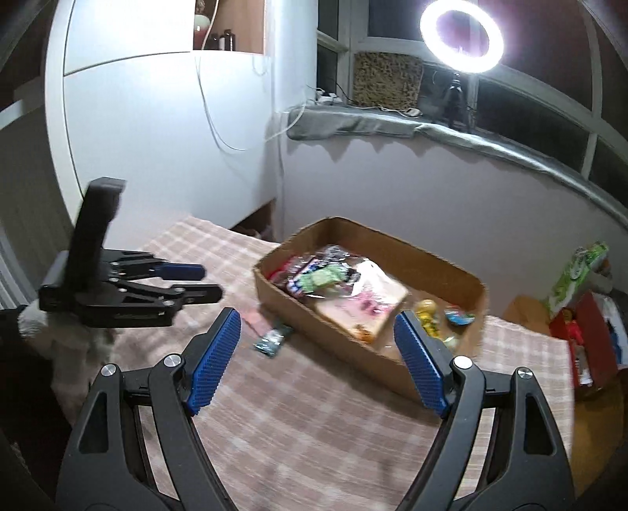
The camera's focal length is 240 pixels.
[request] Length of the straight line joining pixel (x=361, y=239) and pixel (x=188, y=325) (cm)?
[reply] Close to 27 centimetres.
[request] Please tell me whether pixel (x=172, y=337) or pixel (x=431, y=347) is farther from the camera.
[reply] I think pixel (x=172, y=337).
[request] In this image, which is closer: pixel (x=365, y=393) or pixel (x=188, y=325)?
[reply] The closer one is pixel (x=365, y=393).
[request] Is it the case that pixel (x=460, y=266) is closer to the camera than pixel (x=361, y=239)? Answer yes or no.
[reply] No.
